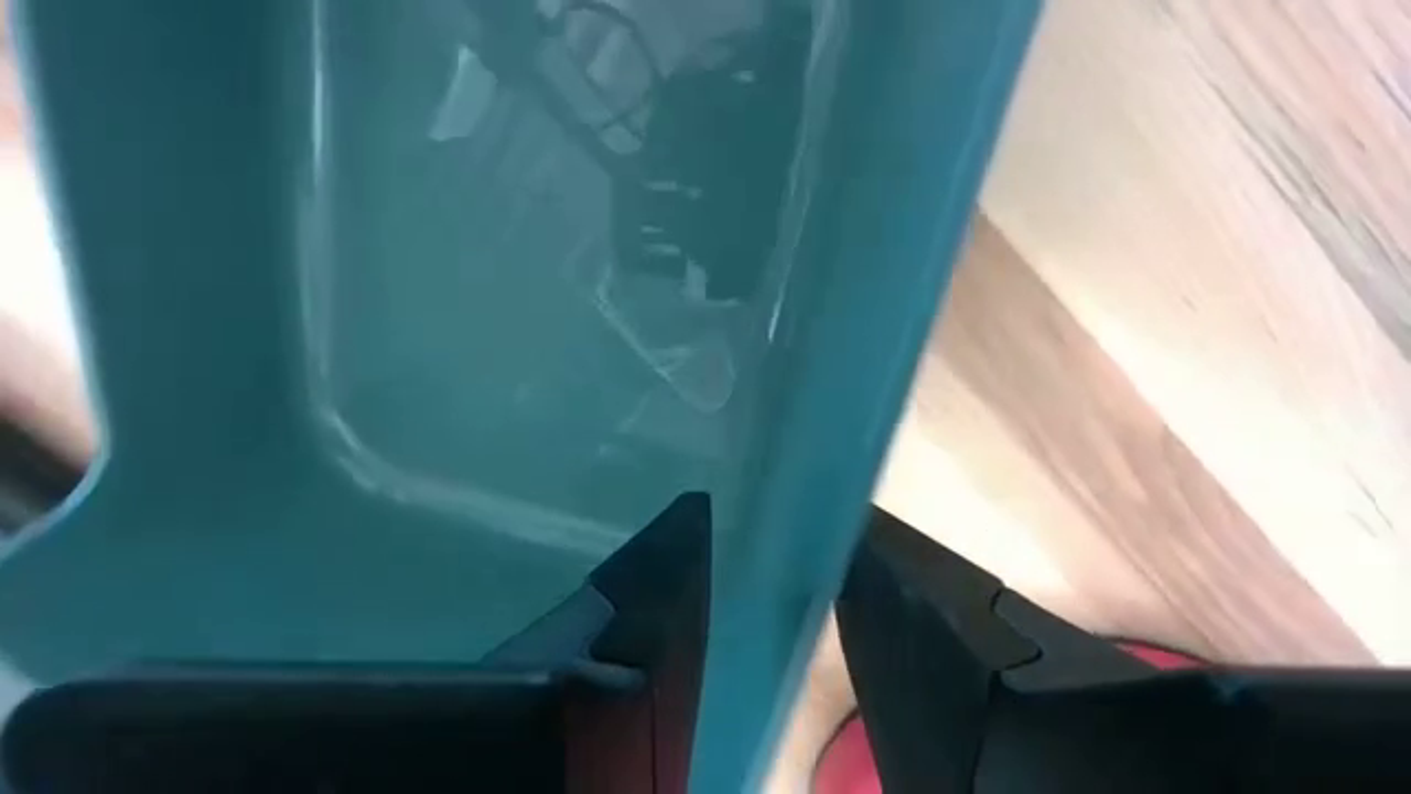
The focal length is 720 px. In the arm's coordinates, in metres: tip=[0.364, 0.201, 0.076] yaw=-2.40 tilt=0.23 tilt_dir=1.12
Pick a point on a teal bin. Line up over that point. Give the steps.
Teal bin: at (512, 250)
Going straight down, the gripper lands at: (810, 390)
Error right in the image ~ -0.069 m
Error up in the image ~ 0.027 m
Image right, in the arm's axes = (cos(yaw), sin(yaw)) = (cos(-2.40), sin(-2.40)) = (-0.737, -0.675)
Image up, in the arm's axes = (-sin(yaw), cos(yaw)) = (0.675, -0.737)
Move = error right * image right + error up * image up = -0.069 * (-0.737, -0.675) + 0.027 * (0.675, -0.737) = (0.069, 0.027) m
Target = tip + move = (0.364, 0.201) + (0.069, 0.027) = (0.433, 0.228) m
Length of the move = sqrt(0.069**2 + 0.027**2) = 0.074 m
Lined up to begin with (within 0.02 m)? 0.074 >= 0.02, so no
